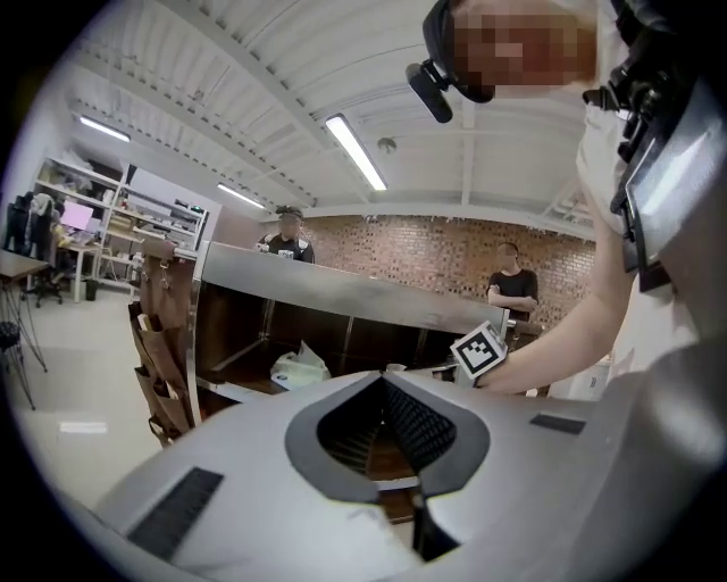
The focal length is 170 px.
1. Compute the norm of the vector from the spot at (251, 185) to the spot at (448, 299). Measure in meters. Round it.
3.90 m
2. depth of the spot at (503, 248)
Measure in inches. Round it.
47 in
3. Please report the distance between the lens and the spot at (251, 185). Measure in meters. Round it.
2.62 m
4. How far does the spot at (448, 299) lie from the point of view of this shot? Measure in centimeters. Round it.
34 cm
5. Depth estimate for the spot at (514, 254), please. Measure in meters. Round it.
1.15 m
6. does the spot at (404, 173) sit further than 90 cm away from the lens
yes
